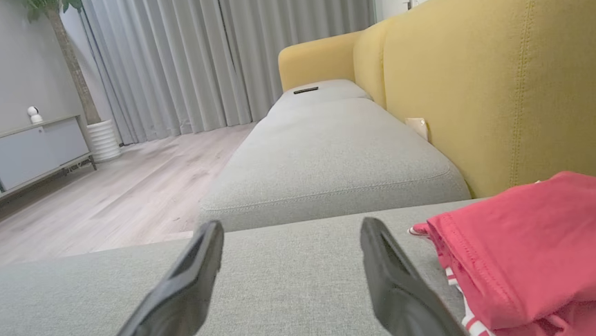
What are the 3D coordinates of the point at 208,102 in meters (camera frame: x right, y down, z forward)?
(-1.007, -0.725, 3.891)

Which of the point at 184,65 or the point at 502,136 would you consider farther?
the point at 184,65

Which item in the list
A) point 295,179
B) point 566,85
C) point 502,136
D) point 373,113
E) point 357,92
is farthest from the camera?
point 357,92

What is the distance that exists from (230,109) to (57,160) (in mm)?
1838

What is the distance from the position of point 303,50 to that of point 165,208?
1.783 meters

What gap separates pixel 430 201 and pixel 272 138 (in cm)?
52.5

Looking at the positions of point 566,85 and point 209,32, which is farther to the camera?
point 209,32

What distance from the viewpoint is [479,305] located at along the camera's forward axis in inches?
8.08

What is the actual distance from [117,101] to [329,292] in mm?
4305

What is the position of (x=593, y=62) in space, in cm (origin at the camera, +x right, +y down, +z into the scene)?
(42.0, -15.0, 49.8)

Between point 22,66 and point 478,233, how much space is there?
11.974ft

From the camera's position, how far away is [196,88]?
3.839 meters

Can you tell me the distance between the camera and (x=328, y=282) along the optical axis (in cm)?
30.7

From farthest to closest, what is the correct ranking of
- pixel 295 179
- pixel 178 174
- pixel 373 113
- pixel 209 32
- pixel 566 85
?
pixel 209 32
pixel 178 174
pixel 373 113
pixel 295 179
pixel 566 85

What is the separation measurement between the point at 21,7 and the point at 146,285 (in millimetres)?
3692

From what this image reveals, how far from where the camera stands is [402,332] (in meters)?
0.074

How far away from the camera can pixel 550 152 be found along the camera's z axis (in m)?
0.547

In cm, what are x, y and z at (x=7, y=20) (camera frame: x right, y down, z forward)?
(-235.6, -120.3, 274.0)

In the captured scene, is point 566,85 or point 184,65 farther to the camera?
point 184,65

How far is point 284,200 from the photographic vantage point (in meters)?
0.663

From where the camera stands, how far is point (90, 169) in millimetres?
3099

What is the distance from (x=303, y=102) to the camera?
1668mm

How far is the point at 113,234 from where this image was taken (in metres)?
1.509
